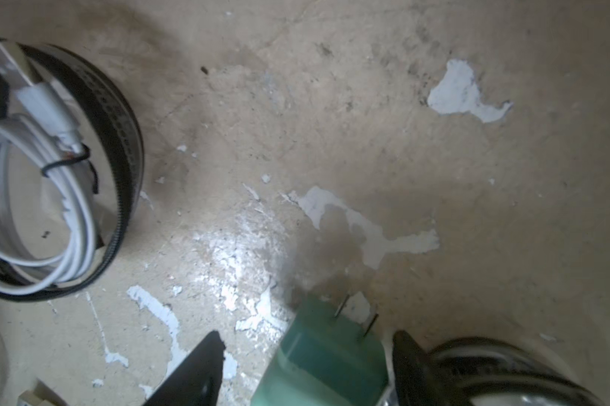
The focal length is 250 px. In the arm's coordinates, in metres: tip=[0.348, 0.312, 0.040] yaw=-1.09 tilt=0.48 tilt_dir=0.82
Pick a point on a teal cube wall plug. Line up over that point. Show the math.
Teal cube wall plug: pixel (321, 372)
Where the gripper would land: (307, 346)
Offset right in the image ≈ 0.005 m
Offset up in the image ≈ -0.008 m
Image right, in the arm's axes = (cos(yaw), sin(yaw)) = (cos(-1.09), sin(-1.09)) = (0.462, -0.887)
Image up, in the arm's axes = (-sin(yaw), cos(yaw)) = (0.887, 0.462)
Move = offset right · image right + offset up · image up = 0.005 · (0.462, -0.887) + (-0.008) · (0.887, 0.462) = (-0.005, -0.008) m
New position = tip + move = (0.348, 0.312) + (-0.005, -0.008) = (0.343, 0.304) m
Length of the move = √((-0.005)² + (-0.008)²) = 0.009 m
Lined up already (within 0.02 m)? 0.009 < 0.02, so yes
